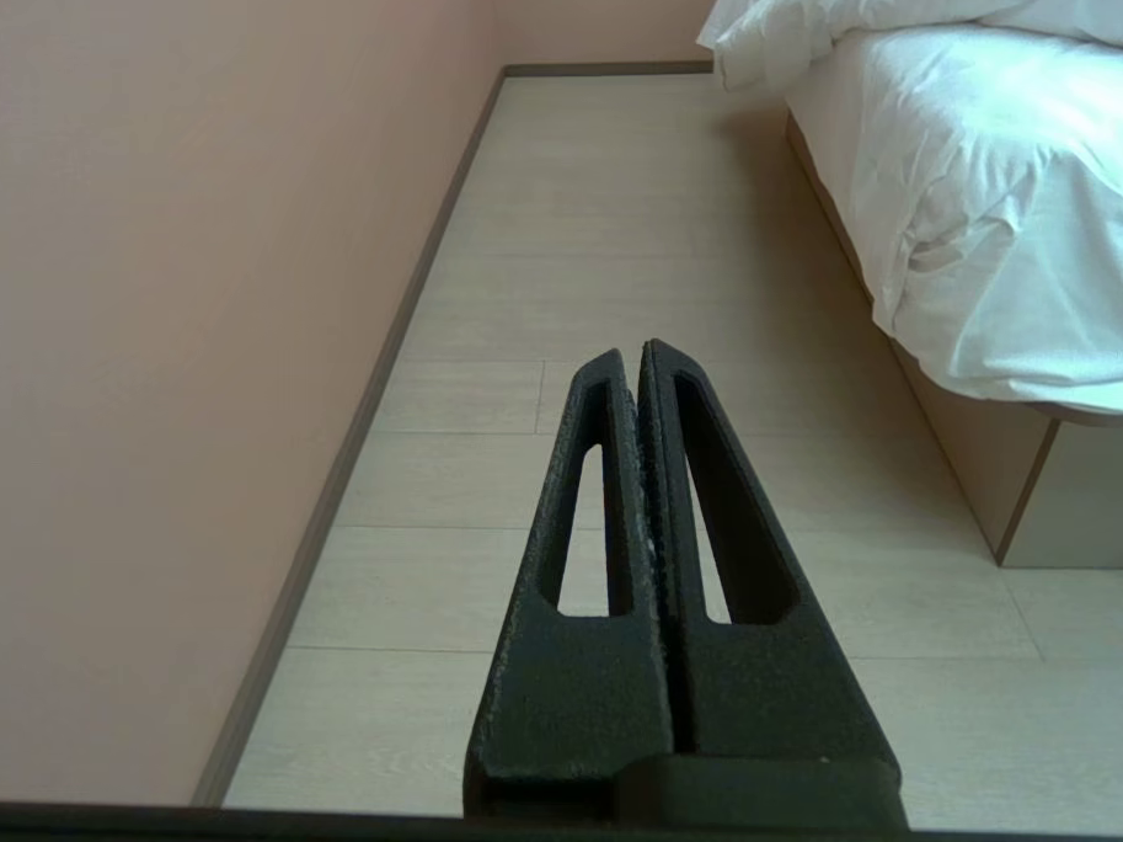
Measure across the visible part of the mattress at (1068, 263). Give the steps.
Actual span ≈ 33.6 cm
Opposite edges: (1049, 401), (1099, 45)
Apparent span = √((1099 - 1049)² + (401 - 45)²) = 359 px
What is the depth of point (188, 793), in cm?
73.6
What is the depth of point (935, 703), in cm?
85.5
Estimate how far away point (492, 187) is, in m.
2.01
